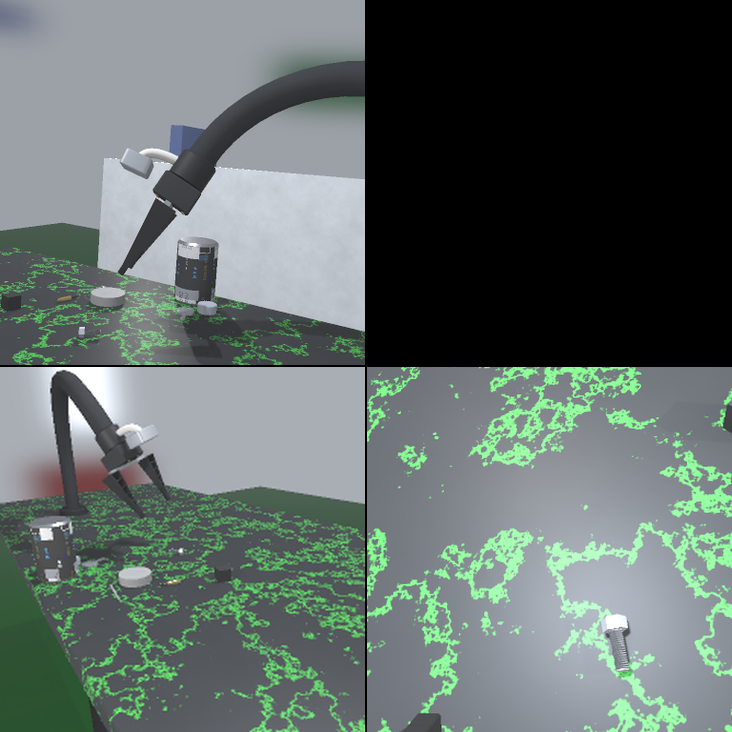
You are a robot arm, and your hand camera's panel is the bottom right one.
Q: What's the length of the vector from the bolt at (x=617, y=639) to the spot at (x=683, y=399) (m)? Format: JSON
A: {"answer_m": 0.177}
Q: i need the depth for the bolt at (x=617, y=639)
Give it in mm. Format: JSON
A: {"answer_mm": 219}
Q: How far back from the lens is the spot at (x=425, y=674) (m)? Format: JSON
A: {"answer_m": 0.250}
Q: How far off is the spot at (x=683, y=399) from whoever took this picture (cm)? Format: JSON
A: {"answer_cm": 28.3}
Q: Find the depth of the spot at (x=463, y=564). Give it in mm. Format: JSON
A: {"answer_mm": 275}
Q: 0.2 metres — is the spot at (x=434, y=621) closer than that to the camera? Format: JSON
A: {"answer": false}
